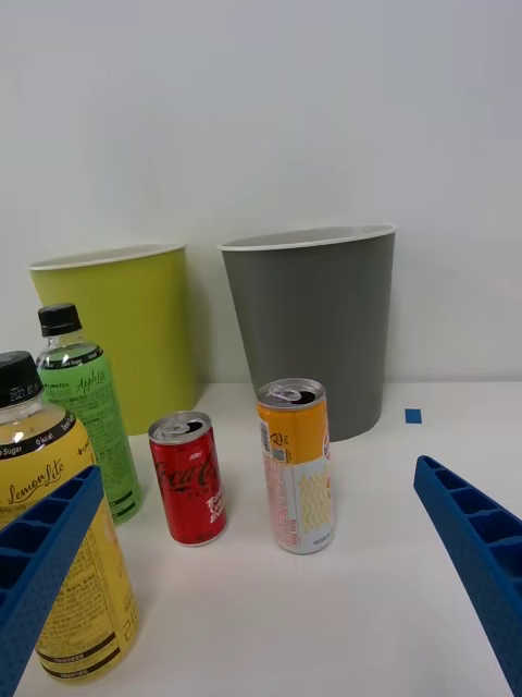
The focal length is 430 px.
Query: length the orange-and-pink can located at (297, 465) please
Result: Approximately 5.5 inches.
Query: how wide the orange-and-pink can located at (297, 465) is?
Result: Somewhere near 2.0 inches.
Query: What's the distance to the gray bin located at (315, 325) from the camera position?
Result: The gray bin located at (315, 325) sits about 17.4 inches away.
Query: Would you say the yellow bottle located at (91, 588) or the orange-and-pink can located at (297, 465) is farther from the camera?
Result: The orange-and-pink can.
